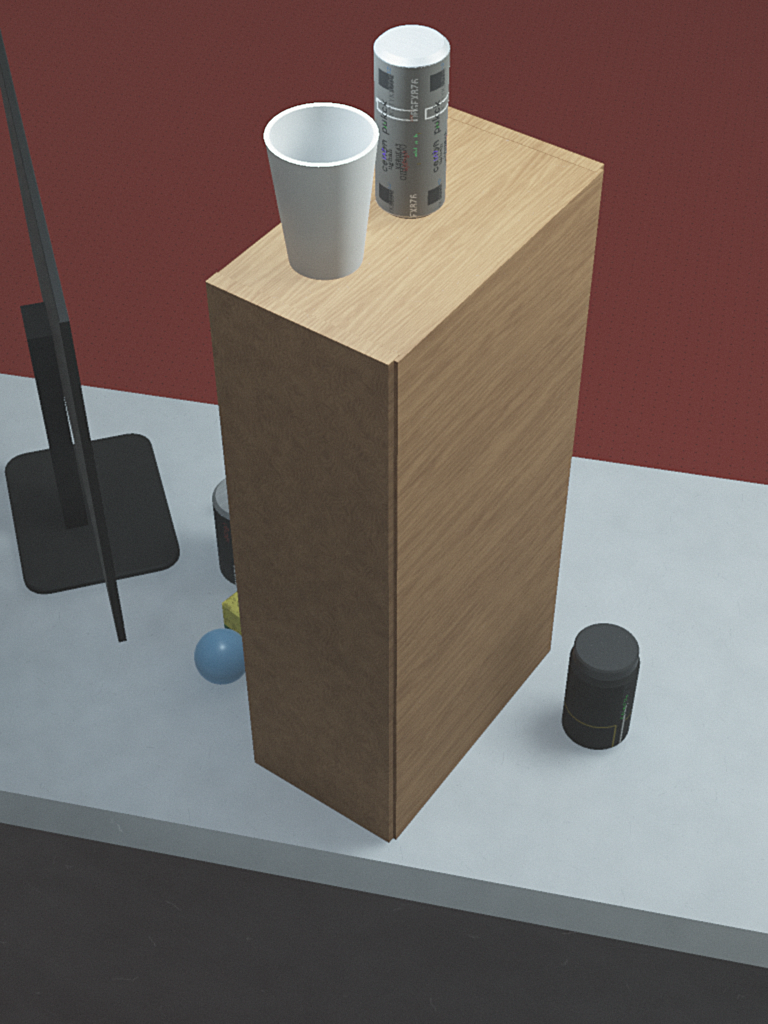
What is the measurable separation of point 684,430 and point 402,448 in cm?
211.0

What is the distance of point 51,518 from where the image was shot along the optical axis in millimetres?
1801

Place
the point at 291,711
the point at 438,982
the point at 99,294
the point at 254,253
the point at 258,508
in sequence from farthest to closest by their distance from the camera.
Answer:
1. the point at 99,294
2. the point at 291,711
3. the point at 258,508
4. the point at 254,253
5. the point at 438,982

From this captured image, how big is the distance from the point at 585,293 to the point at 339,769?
48.8 centimetres

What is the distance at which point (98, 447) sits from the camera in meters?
1.881

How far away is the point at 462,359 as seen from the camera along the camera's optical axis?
3.901ft

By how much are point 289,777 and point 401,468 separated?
485 millimetres

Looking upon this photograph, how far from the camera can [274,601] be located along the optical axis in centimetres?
137.6

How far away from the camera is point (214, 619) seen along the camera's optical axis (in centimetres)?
171.1

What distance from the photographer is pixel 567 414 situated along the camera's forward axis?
1425mm

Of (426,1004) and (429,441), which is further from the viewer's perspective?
(429,441)

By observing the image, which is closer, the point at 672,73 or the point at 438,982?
the point at 438,982

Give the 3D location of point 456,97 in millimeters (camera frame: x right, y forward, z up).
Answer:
(181, 4047, 1032)

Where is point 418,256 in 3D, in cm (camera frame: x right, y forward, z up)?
(2.5, 118.5, 18.6)

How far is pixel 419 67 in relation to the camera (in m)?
1.122

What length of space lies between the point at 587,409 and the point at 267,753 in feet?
5.946

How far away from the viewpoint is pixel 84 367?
10.927 feet
